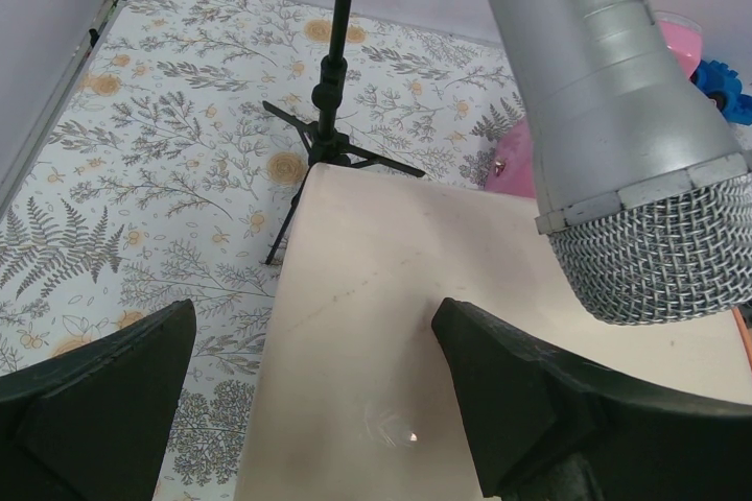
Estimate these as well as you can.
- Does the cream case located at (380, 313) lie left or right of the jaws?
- Right for the cream case located at (380, 313).
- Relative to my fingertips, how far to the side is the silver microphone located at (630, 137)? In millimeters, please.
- It comes to 73 mm right.
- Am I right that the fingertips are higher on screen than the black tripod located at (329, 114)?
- No.
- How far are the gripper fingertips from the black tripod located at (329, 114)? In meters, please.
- The black tripod located at (329, 114) is 0.250 m away.
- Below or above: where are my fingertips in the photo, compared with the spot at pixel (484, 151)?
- The fingertips appear below the spot at pixel (484, 151) in the photo.
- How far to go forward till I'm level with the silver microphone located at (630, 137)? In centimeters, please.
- Looks like 0.6 cm.
